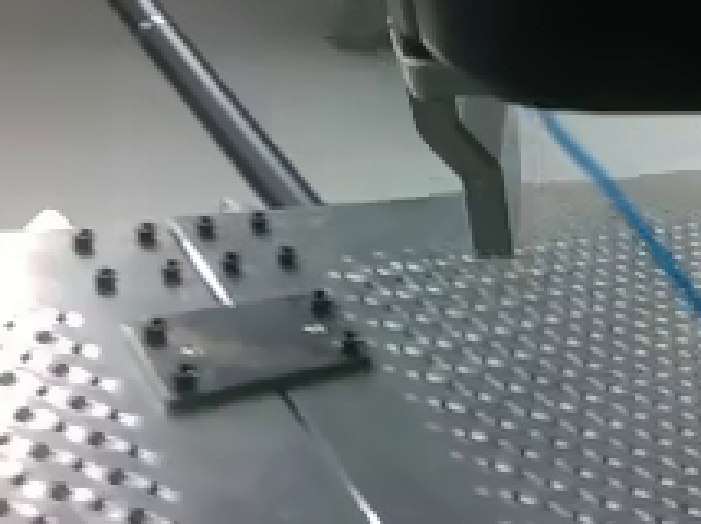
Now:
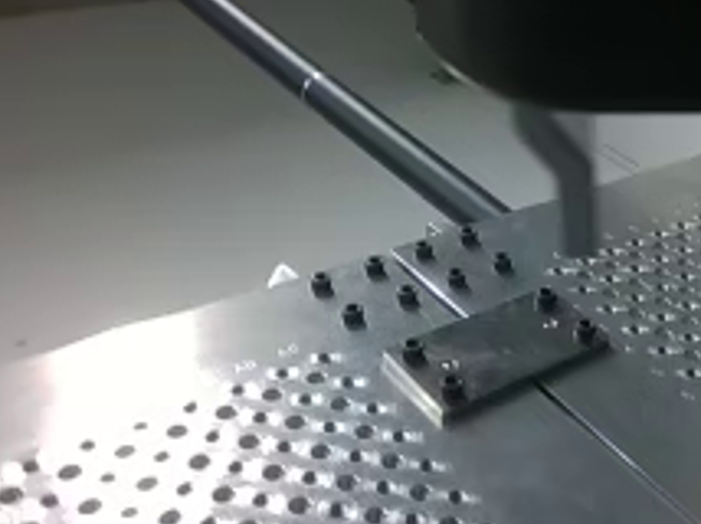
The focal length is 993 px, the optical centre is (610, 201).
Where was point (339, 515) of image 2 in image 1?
[21, 485]
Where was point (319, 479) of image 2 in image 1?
[12, 444]
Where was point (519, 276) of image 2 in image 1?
[300, 273]
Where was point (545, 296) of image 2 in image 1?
[319, 299]
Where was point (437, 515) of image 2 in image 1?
[127, 504]
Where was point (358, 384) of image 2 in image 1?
[88, 353]
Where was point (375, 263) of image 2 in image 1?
[147, 229]
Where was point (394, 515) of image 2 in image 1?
[82, 496]
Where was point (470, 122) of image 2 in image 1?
[351, 95]
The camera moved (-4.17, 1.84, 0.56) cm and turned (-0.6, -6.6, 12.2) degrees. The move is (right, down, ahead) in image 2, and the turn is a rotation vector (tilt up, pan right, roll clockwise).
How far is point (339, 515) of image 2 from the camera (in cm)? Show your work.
Match in image 1: (21, 485)
Lens distortion: small
Without the rotation = (21, 485) rotated by (0.6, 6.6, -12.2) degrees = (233, 558)
Parallax in x = 233 - 339 = -106 px
Pixels from centre = 233 - 610 = -377 px
Depth = (focal length * move right - pixels from centre * move ahead) / parallax = (993 * (-4.17) - (-377) * 0.56) / (-106) = (-4140.81 - (-211.12)) / (-106) = -3929.69 / (-106) = 37.1 cm
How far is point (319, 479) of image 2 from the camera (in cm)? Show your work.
Match in image 1: (12, 444)
Lens distortion: small
Without the rotation = (12, 444) rotated by (0.6, 6.6, -12.2) degrees = (217, 522)
Parallax in x = 217 - 319 = -102 px
Pixels from centre = 217 - 610 = -393 px
Depth = (focal length * move right - pixels from centre * move ahead) / parallax = (993 * (-4.17) - (-393) * 0.56) / (-102) = (-4140.81 - (-220.08)) / (-102) = -3920.73 / (-102) = 38.4 cm
